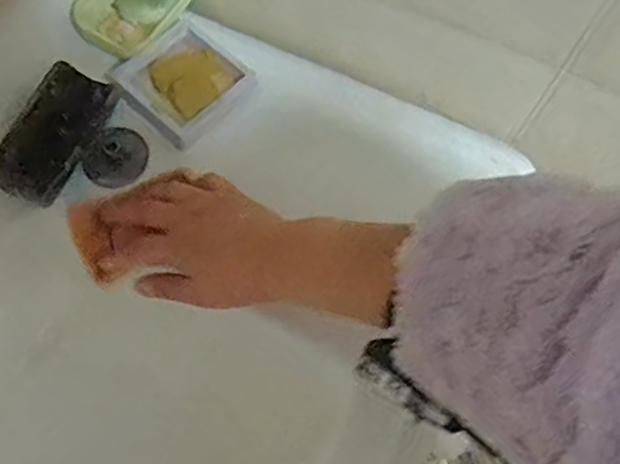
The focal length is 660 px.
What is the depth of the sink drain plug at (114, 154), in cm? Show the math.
Edges: (81, 156), (149, 156)
Actual size ≈ 5.6 cm
Size in the image = 149 - 81 = 68 px
Distance from the camera = focal length * actual size / size in the image = 660 * 5.6 / 68 = 54.4 cm
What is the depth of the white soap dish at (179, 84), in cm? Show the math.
Edges: (144, 48), (221, 118)
Actual size ≈ 8.7 cm
Size in the image = sqrt((221 - 144)^2 + (118 - 48)^2) = 104 px
Distance from the camera = focal length * actual size / size in the image = 660 * 8.7 / 104 = 55.2 cm
